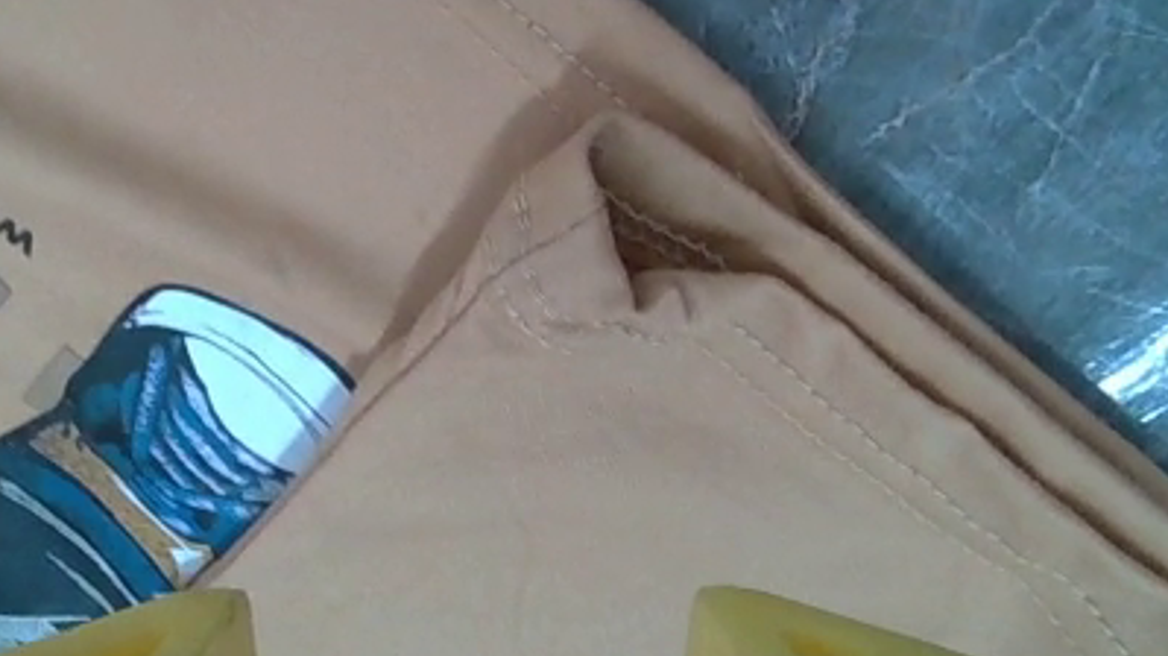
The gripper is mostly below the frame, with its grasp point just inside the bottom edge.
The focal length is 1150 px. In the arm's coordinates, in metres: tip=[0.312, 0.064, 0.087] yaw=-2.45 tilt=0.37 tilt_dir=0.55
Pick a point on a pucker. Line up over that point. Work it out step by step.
Pucker: pixel (633, 206)
Spot straight below the gripper: (644, 308)
Offset right in the image ≈ -0.003 m
Offset up in the image ≈ 0.012 m
Image right, in the arm's axes = (cos(yaw), sin(yaw)) = (cos(-2.45), sin(-2.45)) = (-0.770, -0.638)
Image up, in the arm's axes = (-sin(yaw), cos(yaw)) = (0.638, -0.770)
Move = offset right × image right + offset up × image up = -0.003 × (-0.770, -0.638) + 0.012 × (0.638, -0.770) = (0.010, -0.007) m
Goal = tip + move = (0.312, 0.064) + (0.010, -0.007) = (0.322, 0.057) m
Length of the move = √(0.010² + (-0.007)²) = 0.012 m
Lined up before the move (within 0.02 m)? 0.012 < 0.02, so yes
